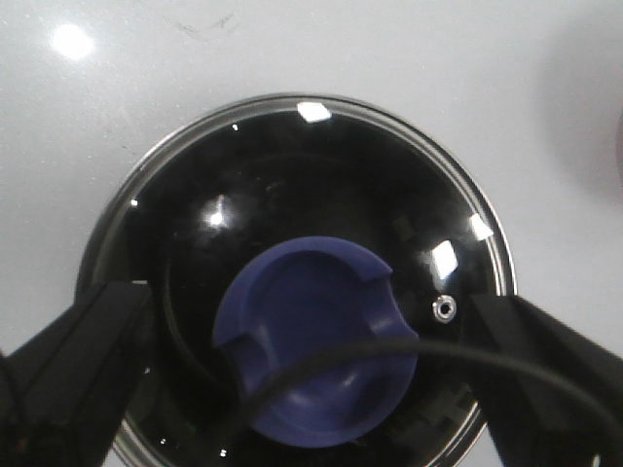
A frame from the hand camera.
<question>Can you tell if the surface at x=17, y=318 is closer to the camera than the knob at pixel x=316, y=341? (Y/N)</question>
<answer>N</answer>
<question>Distance of the surface at x=128, y=57 from the lens in inches? Leave out the unit.</question>
<answer>10.5</answer>
<question>How far is the knob at pixel x=316, y=341 located from the surface at x=279, y=310 in inches? Leave out the unit.</question>
<answer>0.5</answer>
